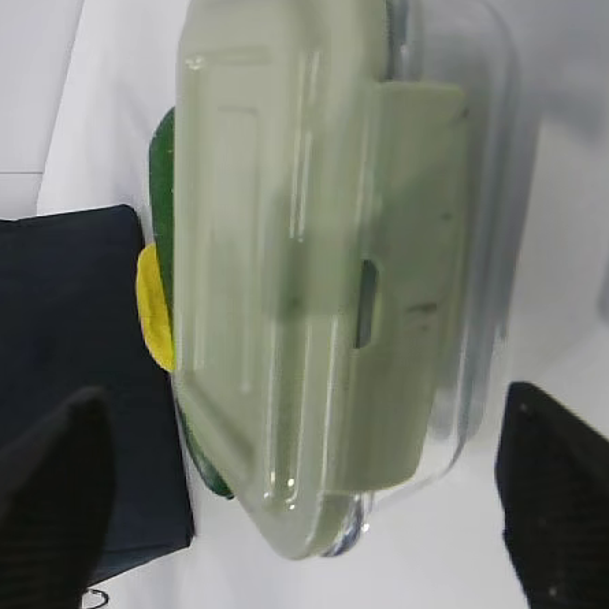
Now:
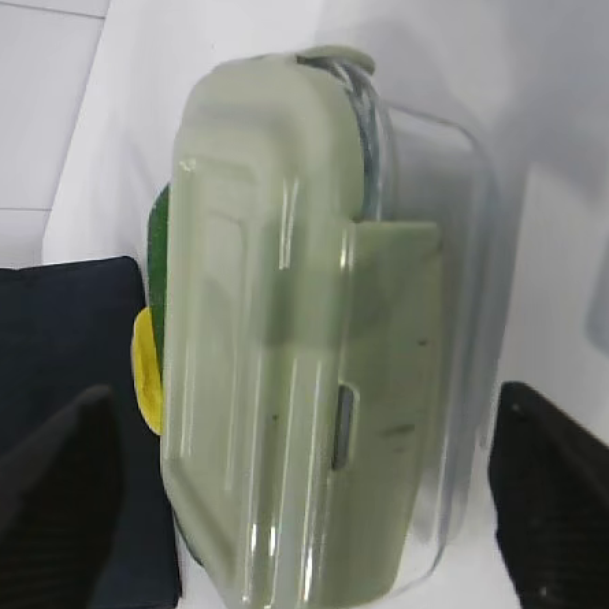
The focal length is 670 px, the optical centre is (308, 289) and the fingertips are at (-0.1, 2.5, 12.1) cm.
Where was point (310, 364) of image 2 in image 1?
[332, 242]
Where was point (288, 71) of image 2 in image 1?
out of view
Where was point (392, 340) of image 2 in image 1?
[416, 214]
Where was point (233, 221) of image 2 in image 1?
[245, 111]
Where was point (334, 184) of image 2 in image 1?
[357, 39]
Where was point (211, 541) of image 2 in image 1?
[230, 445]
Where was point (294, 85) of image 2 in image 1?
out of view
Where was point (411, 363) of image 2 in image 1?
[434, 239]
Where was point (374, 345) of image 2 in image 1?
[397, 219]
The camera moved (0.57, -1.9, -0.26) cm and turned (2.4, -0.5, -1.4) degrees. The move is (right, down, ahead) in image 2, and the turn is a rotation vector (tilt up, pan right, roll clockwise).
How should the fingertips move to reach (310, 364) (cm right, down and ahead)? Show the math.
In image 1: (332, 242)
Lens distortion: small
Without the rotation = (332, 242) rotated by (-2.4, 0.5, 1.4) degrees = (339, 271)
Shift in y = 271 - 364 = -93 px
Pixels from centre = 271 - 289 = -18 px
Depth = (focal length * move down - pixels from centre * move ahead) / shift = (670 * (-1.9) - (-18) * (-0.26)) / (-93) = (-1273 - 4.68) / (-93) = -1277.68 / (-93) = 13.7 cm
Right of the camera = (x - centre x) * depth / focal length = (310 - 308) * 13.7 / 670 = 0.0 cm
Down from the camera = (y - centre y) * depth / focal length = (364 - 289) * 13.7 / 670 = 1.5 cm
From the fingertips = (right, down, depth) - fingertips = (0.0, 1.5, 13.7) - (-0.1, 2.5, 12.1) = (0.1, -1.0, 1.6) cm
Between the fingers? no
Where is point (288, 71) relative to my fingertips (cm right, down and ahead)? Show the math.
In image 1: out of view, so can't triangulate
Estimated depth: about 14.1 cm
Right of the camera = (x - centre x) * depth / focal length = (288 - 308) * 14.1 / 670 = -0.4 cm
Down from the camera = (y - centre y) * depth / focal length = (71 - 289) * 14.1 / 670 = -4.6 cm
From the fingertips = (right, down, depth) - fingertips = (-0.4, -4.6, 14.1) - (-0.1, 2.5, 12.1) = (-0.3, -7.1, 2.0) cm
Between the fingers? no
